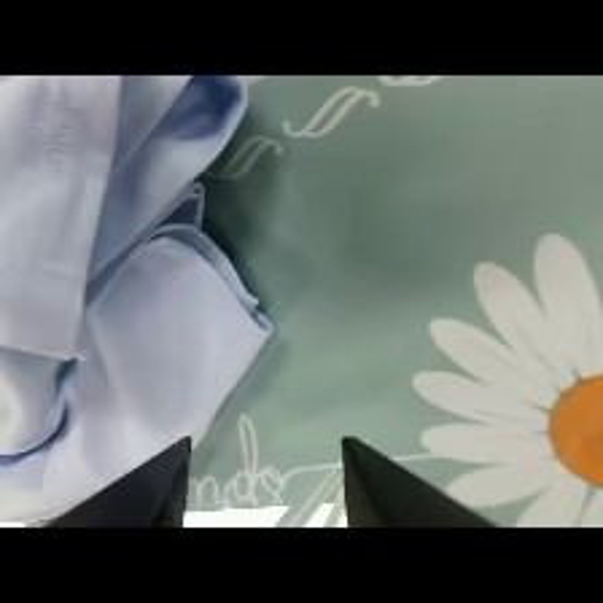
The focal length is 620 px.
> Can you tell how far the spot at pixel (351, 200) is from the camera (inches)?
8.1
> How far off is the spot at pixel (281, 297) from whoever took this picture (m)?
0.236
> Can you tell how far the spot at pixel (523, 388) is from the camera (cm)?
20.4
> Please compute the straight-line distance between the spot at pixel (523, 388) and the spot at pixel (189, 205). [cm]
13.5
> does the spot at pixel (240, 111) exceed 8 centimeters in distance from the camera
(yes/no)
Yes.
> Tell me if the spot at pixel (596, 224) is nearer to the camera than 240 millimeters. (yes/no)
Yes.
